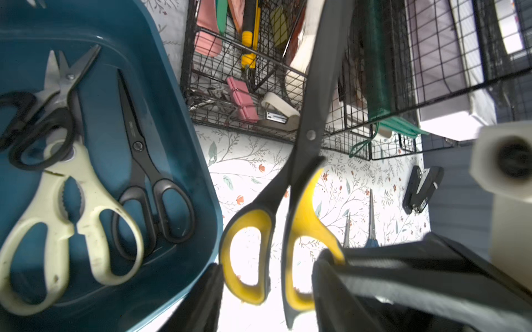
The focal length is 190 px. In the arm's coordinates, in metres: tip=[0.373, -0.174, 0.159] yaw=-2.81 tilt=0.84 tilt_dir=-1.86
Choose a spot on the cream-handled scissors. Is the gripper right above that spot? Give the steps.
Cream-handled scissors: at (45, 210)
Going straight down, the gripper lands at: (265, 270)
Offset right in the image: about -0.120 m
Offset up in the image: about 0.027 m
Image right, in the arm's axes = (cos(yaw), sin(yaw)) = (cos(-2.81), sin(-2.81)) = (-0.946, -0.326)
Image up, in the arm's axes = (-sin(yaw), cos(yaw)) = (0.326, -0.946)
Move = offset right * image right + offset up * image up = -0.120 * (-0.946, -0.326) + 0.027 * (0.326, -0.946) = (0.122, 0.014) m
New position = tip + move = (0.373, -0.174) + (0.122, 0.014) = (0.495, -0.160) m
Length of the move = sqrt(0.122^2 + 0.014^2) = 0.123 m
Lined up (within 0.02 m)? 0.123 >= 0.02, so no
